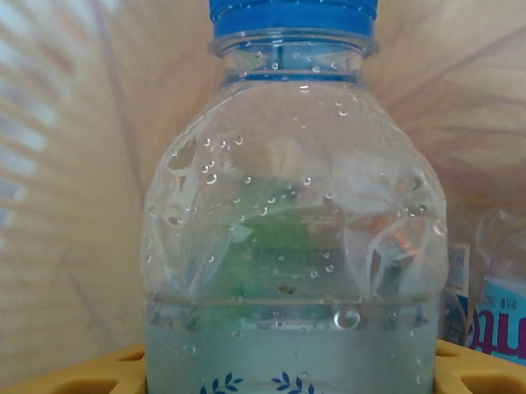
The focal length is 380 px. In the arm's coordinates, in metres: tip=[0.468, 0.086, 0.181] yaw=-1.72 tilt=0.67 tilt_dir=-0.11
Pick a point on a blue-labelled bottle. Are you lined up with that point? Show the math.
Blue-labelled bottle: pixel (295, 245)
Spot straight below the gripper: (287, 354)
Gap right in the image ~ 0.003 m
Gap up in the image ~ 0.022 m
Image right, in the arm's axes = (cos(yaw), sin(yaw)) = (cos(-1.72), sin(-1.72)) = (-0.149, -0.989)
Image up, in the arm's axes = (-sin(yaw), cos(yaw)) = (0.989, -0.149)
Move = gap right * image right + gap up * image up = 0.003 * (-0.149, -0.989) + 0.022 * (0.989, -0.149) = (0.021, -0.006) m
Target = tip + move = (0.468, 0.086) + (0.021, -0.006) = (0.489, 0.080) m
Length of the move = sqrt(0.021**2 + (-0.006)**2) = 0.022 m
Lined up (within 0.02 m)? 0.022 >= 0.02, so no
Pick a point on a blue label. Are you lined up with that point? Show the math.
Blue label: pixel (518, 329)
Spot straight below the gripper: (287, 354)
Gap right in the image ~ 0.094 m
Gap up in the image ~ 0.000 m
Image right, in the arm's axes = (cos(yaw), sin(yaw)) = (cos(-1.72), sin(-1.72)) = (-0.149, -0.989)
Image up, in the arm's axes = (-sin(yaw), cos(yaw)) = (0.989, -0.149)
Move = gap right * image right + gap up * image up = 0.094 * (-0.149, -0.989) + 0.000 * (0.989, -0.149) = (-0.014, -0.093) m
Target = tip + move = (0.468, 0.086) + (-0.014, -0.093) = (0.454, -0.007) m
Length of the move = sqrt((-0.014)**2 + (-0.093)**2) = 0.094 m
Lined up (within 0.02 m)? 0.094 >= 0.02, so no
